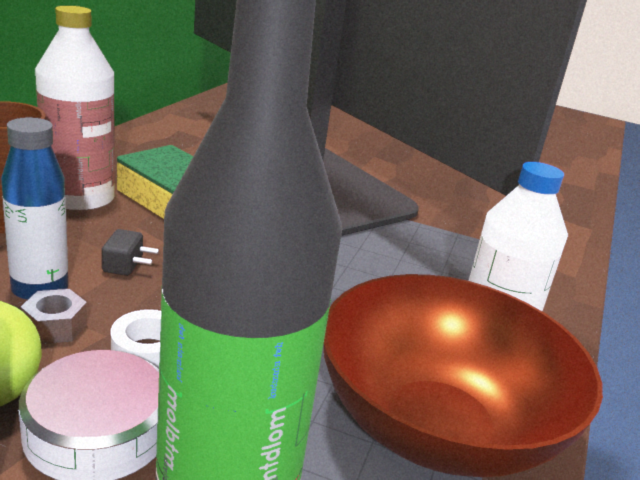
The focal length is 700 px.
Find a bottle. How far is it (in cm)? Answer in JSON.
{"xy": [34, 210], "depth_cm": 50.6}
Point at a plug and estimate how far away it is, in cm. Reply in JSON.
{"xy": [124, 252], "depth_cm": 57.6}
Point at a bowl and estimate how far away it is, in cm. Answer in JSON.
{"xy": [459, 374], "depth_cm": 51.8}
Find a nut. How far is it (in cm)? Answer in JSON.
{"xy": [59, 323], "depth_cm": 49.3}
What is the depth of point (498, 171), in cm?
57.3
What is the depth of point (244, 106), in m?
0.263
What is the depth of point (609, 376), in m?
2.034
